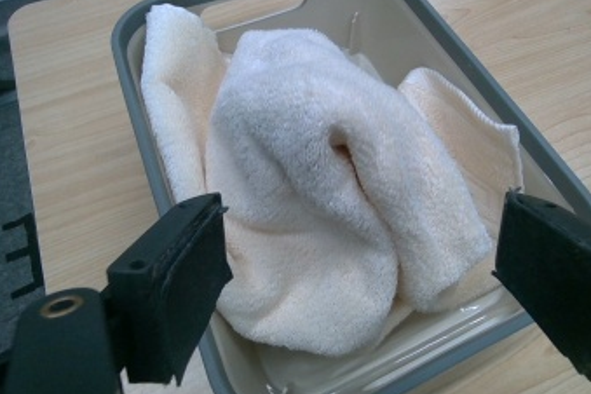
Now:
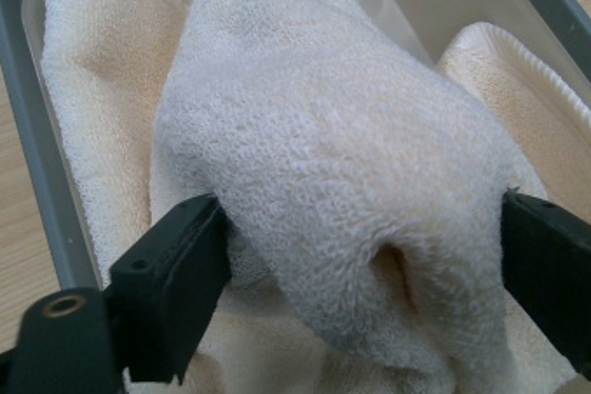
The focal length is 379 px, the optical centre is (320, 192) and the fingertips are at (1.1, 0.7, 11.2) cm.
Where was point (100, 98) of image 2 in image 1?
[175, 102]
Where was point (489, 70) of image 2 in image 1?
[428, 97]
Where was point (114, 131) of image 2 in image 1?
[184, 121]
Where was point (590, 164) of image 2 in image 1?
[484, 144]
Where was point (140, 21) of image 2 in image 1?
[198, 62]
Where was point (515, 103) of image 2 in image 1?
[445, 117]
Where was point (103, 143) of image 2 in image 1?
[178, 127]
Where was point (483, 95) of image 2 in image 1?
[426, 113]
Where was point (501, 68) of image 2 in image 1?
[435, 96]
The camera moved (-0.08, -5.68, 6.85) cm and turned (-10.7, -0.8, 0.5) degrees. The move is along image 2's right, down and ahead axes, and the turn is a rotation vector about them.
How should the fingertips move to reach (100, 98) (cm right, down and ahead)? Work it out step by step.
In image 1: (175, 102)
Lens distortion: small
Corrected for the turn = (175, 102) rotated by (10.7, 0.8, -0.5) degrees = (171, 25)
Disparity in y = 25 - 98 = -73 px
Pixels from centre = 25 - 192 = -167 px
Depth = (focal length * move down - pixels from centre * move ahead) / disparity = (379 * (-5.68) - (-167) * 6.85) / (-73) = (-2152.72 - (-1143.95)) / (-73) = -1008.77 / (-73) = 13.8 cm
Right of the camera = (x - centre x) * depth / focal length = (100 - 320) * 13.8 / 379 = -8.0 cm
Down from the camera = (y - centre y) * depth / focal length = (98 - 192) * 13.8 / 379 = -3.4 cm
From the fingertips = (right, down, depth) - fingertips = (-8.0, -3.4, 13.8) - (1.1, 0.7, 11.2) = (-9.1, -4.1, 2.6) cm
If I closed now, would that point be between the fingertips? no
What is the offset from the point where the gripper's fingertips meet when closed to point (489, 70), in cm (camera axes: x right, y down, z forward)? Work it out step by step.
In image 1: (428, 97)
Lens distortion: small
Corrected for the turn = (428, 97) rotated by (10.7, 0.8, -0.5) degrees = (440, 15)
Disparity in y = 15 - 70 = -55 px
Pixels from centre = 15 - 192 = -177 px
Depth = (focal length * move down - pixels from centre * move ahead) / disparity = (379 * (-5.68) - (-177) * 6.85) / (-55) = (-2152.72 - (-1212.45)) / (-55) = -940.27 / (-55) = 17.1 cm
Right of the camera = (x - centre x) * depth / focal length = (489 - 320) * 17.1 / 379 = 7.6 cm
Down from the camera = (y - centre y) * depth / focal length = (70 - 192) * 17.1 / 379 = -5.5 cm
From the fingertips = (right, down, depth) - fingertips = (7.6, -5.5, 17.1) - (1.1, 0.7, 11.2) = (6.5, -6.2, 5.9) cm
If I closed now, would that point be between the fingertips? no
